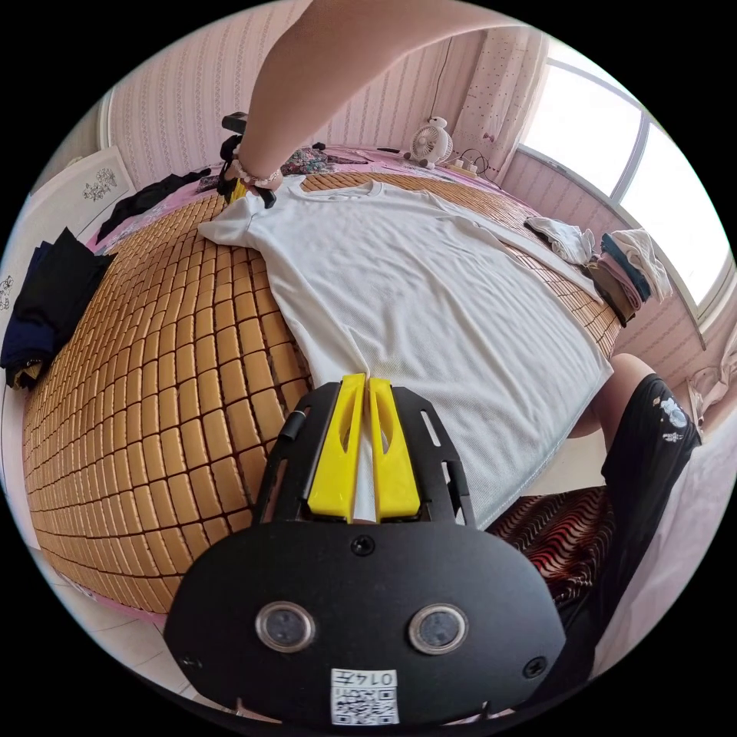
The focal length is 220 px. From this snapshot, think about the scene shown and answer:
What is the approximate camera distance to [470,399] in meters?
0.17

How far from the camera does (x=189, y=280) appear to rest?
0.655 feet

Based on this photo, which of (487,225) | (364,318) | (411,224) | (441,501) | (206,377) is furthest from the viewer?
(487,225)

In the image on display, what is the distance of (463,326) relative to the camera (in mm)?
213

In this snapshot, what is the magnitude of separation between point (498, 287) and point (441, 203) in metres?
0.33

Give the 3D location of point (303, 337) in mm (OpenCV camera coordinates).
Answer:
(-57, -31, 172)

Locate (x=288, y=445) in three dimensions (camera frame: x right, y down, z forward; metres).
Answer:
(-0.033, 0.027, 0.077)

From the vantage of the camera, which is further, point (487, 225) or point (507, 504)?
point (487, 225)

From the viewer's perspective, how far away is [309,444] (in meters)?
0.08

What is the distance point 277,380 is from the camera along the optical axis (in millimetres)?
159

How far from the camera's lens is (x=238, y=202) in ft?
0.79

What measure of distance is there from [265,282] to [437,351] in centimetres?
19.6

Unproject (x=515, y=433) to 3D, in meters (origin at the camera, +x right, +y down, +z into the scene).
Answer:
(0.130, 0.053, 0.166)

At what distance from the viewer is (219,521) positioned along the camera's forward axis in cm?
10.4

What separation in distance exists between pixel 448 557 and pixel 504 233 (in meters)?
0.61

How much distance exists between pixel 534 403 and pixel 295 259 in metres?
0.31

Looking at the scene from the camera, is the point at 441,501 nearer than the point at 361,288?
Yes

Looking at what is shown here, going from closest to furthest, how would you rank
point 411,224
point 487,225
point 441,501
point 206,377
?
point 441,501, point 206,377, point 411,224, point 487,225

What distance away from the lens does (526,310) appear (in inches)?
9.85

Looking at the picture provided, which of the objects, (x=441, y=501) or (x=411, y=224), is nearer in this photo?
(x=441, y=501)

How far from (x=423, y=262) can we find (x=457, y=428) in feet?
0.71

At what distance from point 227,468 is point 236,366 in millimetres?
82

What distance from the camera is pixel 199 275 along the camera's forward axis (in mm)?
208
